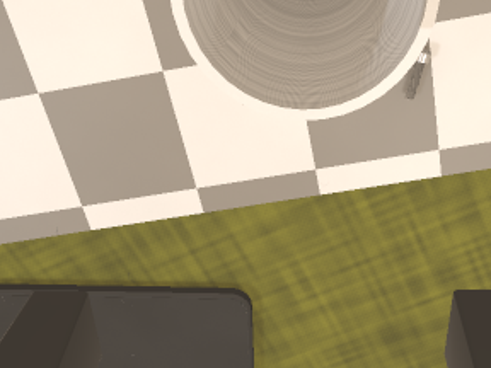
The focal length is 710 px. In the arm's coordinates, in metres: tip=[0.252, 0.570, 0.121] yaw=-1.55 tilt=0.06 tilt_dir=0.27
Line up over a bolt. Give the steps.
Bolt: at (418, 74)
Where the gripper would land: (297, 42)
Error right in the picture ≈ 0.049 m
Error up in the picture ≈ -0.012 m
Picture right, in the arm's axes = (cos(yaw), sin(yaw)) = (cos(-1.55), sin(-1.55)) = (0.021, -1.000)
Picture up, in the arm's axes = (-sin(yaw), cos(yaw)) = (1.000, 0.021)
Move = error right * picture right + error up * picture up = 0.049 * (0.021, -1.000) + (-0.012) * (1.000, 0.021) = (-0.011, -0.049) m
Goal = tip + move = (0.252, 0.570) + (-0.011, -0.049) = (0.241, 0.521) m
Distance to move = sqrt((-0.011)^2 + (-0.049)^2) = 0.050 m
Lined up already (within 0.02 m)? 0.050 >= 0.02, so no
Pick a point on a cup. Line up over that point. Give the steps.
Cup: at (304, 11)
Where the gripper would land: (297, 42)
Error right in the picture ≈ 0.004 m
Error up in the picture ≈ 0.018 m
Picture right, in the arm's axes = (cos(yaw), sin(yaw)) = (cos(-1.55), sin(-1.55)) = (0.021, -1.000)
Picture up, in the arm's axes = (-sin(yaw), cos(yaw)) = (1.000, 0.021)
Move = error right * picture right + error up * picture up = 0.004 * (0.021, -1.000) + 0.018 * (1.000, 0.021) = (0.018, -0.004) m
Goal = tip + move = (0.252, 0.570) + (0.018, -0.004) = (0.270, 0.566) m
Distance to move = sqrt(0.018^2 + (-0.004)^2) = 0.018 m
Lined up already (within 0.02 m)? 0.018 < 0.02, so yes
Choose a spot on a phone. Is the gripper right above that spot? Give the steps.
Phone: at (137, 338)
Where the gripper would land: (297, 42)
Error right in the picture ≈ -0.080 m
Error up in the picture ≈ -0.144 m
Picture right, in the arm's axes = (cos(yaw), sin(yaw)) = (cos(-1.55), sin(-1.55)) = (0.021, -1.000)
Picture up, in the arm's axes = (-sin(yaw), cos(yaw)) = (1.000, 0.021)
Move = error right * picture right + error up * picture up = -0.080 * (0.021, -1.000) + (-0.144) * (1.000, 0.021) = (-0.146, 0.077) m
Goal = tip + move = (0.252, 0.570) + (-0.146, 0.077) = (0.106, 0.647) m
Distance to move = sqrt((-0.146)^2 + 0.077^2) = 0.165 m
Lined up (within 0.02 m)? 0.165 >= 0.02, so no
